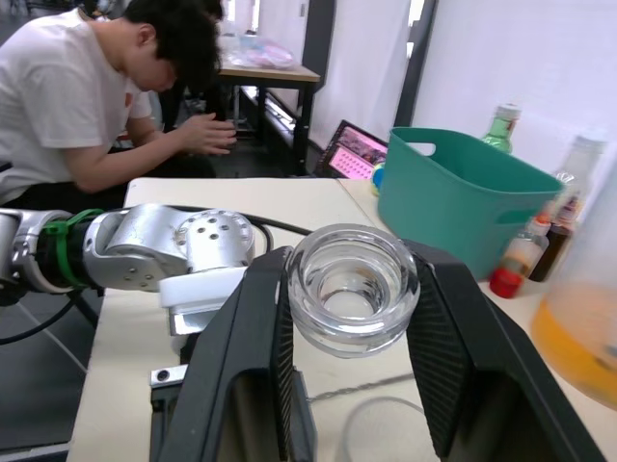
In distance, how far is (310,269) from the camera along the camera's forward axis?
0.09 meters

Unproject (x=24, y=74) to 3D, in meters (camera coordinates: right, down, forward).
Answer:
(-0.584, -0.312, 0.767)

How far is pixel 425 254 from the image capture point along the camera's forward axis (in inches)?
3.24

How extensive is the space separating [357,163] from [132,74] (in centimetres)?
70.9

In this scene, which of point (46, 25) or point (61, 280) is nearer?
point (61, 280)

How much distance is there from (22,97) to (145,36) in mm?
290

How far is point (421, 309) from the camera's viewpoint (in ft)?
0.25

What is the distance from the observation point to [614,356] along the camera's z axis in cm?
37.8

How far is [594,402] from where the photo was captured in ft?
1.29

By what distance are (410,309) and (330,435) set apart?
28.0cm

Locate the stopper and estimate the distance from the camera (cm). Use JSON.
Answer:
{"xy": [353, 287], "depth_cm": 9.2}

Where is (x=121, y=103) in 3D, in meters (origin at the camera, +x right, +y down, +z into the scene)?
(-0.473, -0.312, 0.952)

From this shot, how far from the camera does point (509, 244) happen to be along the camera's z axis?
20.72 inches

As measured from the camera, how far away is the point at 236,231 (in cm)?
28.1

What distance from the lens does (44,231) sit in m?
0.28

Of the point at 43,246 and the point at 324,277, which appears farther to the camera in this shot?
the point at 43,246

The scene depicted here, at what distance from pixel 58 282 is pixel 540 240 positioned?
0.55 metres

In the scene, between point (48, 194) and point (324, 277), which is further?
point (48, 194)
